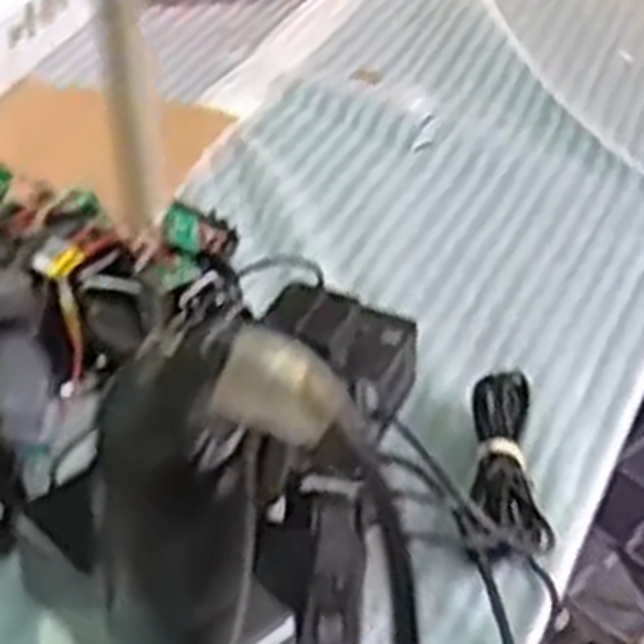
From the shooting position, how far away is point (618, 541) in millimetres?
1068

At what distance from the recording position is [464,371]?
723 millimetres

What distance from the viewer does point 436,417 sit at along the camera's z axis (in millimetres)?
688

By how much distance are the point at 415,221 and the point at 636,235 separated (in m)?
0.13

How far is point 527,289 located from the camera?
775 mm

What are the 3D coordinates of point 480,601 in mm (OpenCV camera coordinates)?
(71, 125, 597)

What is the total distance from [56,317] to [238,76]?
1.140 ft

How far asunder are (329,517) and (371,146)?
0.40 meters

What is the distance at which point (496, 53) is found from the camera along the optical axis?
0.98 metres

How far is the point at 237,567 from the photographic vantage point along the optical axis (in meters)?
0.34

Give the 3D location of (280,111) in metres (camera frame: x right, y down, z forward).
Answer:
(-0.027, -0.140, 0.934)

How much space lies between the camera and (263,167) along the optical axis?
88.0 cm

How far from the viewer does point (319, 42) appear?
1005 mm

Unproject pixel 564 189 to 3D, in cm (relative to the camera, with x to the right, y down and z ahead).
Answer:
(15.3, -8.3, 86.1)

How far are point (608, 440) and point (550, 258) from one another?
0.510ft

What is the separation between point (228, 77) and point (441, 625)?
1.631 ft

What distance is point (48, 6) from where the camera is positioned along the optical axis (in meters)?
1.00
